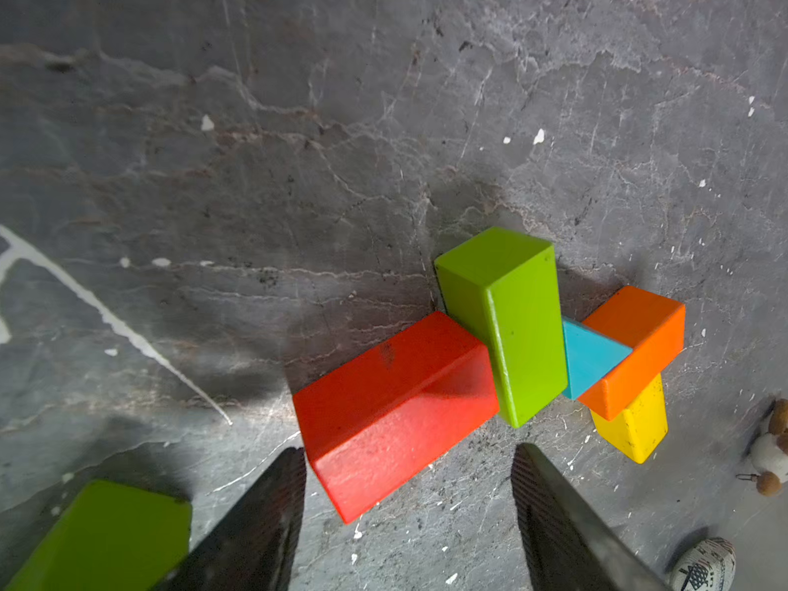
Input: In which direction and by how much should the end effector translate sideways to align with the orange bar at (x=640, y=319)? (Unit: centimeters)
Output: right by 11.1 centimeters
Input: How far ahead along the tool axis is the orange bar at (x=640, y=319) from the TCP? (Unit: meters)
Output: 0.074 meters
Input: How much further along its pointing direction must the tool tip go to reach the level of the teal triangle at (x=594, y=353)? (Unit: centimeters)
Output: 4.5 centimeters
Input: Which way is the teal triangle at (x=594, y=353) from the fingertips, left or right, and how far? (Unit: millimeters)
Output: right by 74 millimeters
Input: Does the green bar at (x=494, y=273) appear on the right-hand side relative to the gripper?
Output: yes
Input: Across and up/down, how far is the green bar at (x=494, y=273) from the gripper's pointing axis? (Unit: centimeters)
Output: right by 2.6 centimeters, up by 4.5 centimeters
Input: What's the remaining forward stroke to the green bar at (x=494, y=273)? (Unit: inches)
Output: 1.1 inches
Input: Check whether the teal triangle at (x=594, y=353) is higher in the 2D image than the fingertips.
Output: yes
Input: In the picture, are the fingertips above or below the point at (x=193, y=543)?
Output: above
